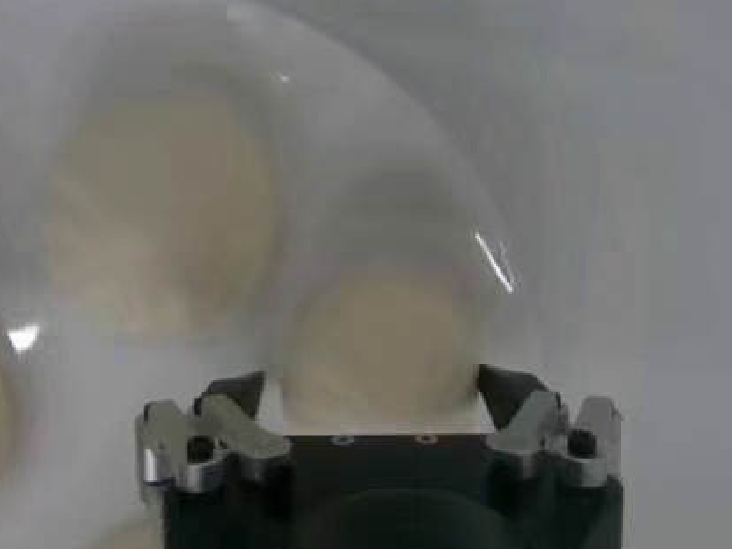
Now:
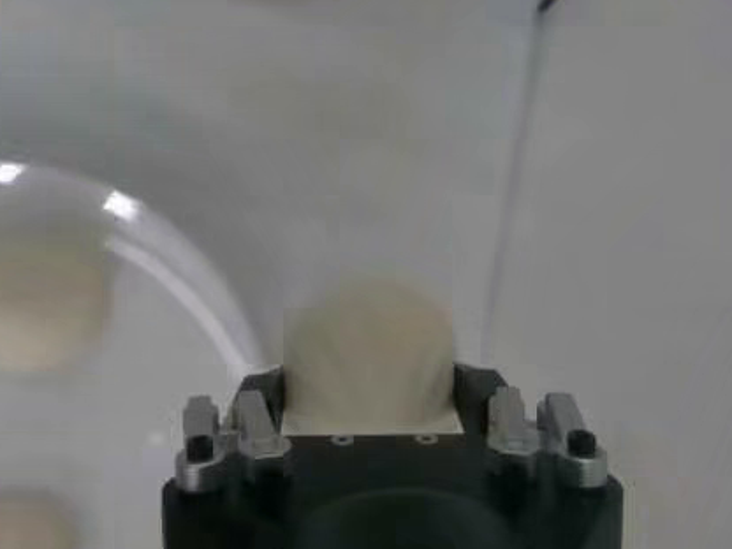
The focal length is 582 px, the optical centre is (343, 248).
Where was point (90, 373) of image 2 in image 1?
[262, 330]
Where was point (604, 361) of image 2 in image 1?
out of view
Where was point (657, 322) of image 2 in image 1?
out of view
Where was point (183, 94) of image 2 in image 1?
out of view
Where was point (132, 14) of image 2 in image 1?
out of view
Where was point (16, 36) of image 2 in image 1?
out of view
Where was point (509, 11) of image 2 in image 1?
out of view
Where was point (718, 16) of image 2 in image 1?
out of view
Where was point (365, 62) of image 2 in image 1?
out of view
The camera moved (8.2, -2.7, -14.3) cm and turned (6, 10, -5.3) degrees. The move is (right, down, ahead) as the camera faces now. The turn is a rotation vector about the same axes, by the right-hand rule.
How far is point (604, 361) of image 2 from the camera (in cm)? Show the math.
Same point in image 1: out of view, so can't triangulate
Estimated depth ≈ 54.0 cm
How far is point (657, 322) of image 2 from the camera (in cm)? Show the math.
Same point in image 1: out of view, so can't triangulate
Estimated depth ≈ 57.1 cm
